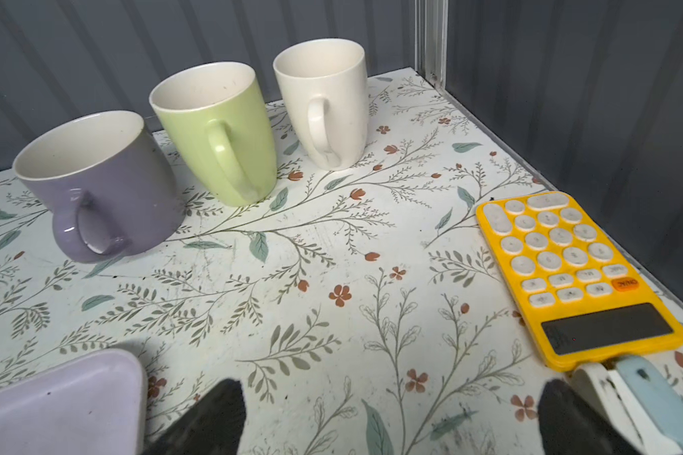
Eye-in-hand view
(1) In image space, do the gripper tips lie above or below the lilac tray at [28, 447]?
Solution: above
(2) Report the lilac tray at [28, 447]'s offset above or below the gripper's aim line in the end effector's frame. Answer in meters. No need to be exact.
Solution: down: 0.12 m
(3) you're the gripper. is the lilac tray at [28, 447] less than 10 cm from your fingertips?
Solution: no
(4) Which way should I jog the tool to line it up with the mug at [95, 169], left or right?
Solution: left
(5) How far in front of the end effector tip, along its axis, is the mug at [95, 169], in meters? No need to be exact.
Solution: 0.17 m
